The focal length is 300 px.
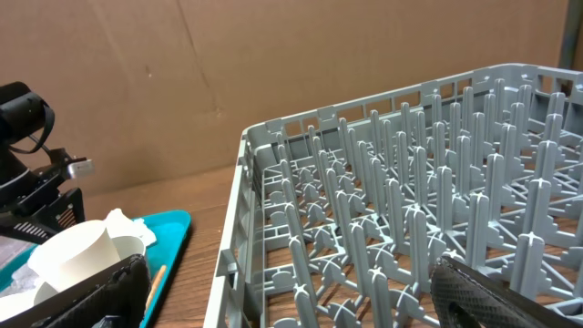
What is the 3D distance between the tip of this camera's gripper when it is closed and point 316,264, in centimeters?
23.7

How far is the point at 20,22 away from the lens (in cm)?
52.5

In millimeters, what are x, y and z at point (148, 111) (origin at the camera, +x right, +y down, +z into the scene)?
(-288, -105, 601)

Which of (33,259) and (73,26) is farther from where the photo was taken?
(73,26)

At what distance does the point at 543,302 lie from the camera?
0.231m

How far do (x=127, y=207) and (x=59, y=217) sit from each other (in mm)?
222

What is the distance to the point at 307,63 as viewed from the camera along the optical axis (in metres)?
0.559

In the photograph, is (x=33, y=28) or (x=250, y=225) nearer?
(x=250, y=225)

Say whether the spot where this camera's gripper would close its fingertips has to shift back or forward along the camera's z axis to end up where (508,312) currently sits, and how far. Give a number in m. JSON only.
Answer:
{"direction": "back", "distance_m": 0.032}

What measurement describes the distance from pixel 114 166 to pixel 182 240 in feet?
1.175

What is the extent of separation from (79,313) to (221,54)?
21.47 inches

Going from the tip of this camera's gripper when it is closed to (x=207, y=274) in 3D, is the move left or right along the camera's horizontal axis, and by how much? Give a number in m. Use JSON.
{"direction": "left", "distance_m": 0.100}

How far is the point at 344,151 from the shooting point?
0.516m

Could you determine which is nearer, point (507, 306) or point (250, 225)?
point (507, 306)

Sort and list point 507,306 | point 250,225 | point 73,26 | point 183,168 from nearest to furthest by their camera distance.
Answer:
1. point 507,306
2. point 250,225
3. point 73,26
4. point 183,168

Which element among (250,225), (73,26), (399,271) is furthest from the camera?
(73,26)

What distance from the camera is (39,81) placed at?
572mm

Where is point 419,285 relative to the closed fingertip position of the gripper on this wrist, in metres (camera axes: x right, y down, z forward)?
(0.118, 0.076, 0.171)

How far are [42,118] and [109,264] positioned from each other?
0.232m

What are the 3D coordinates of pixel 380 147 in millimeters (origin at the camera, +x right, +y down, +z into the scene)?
(154, -26, 499)

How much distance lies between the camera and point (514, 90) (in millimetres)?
453

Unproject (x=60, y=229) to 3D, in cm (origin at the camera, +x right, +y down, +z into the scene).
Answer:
(-28.5, 8.3, 36.5)

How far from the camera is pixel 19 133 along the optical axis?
0.370 m

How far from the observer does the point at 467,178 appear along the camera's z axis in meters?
0.368

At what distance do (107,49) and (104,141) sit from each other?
19.6cm

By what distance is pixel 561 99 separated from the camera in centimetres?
36.3

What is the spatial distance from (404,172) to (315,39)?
0.965 ft
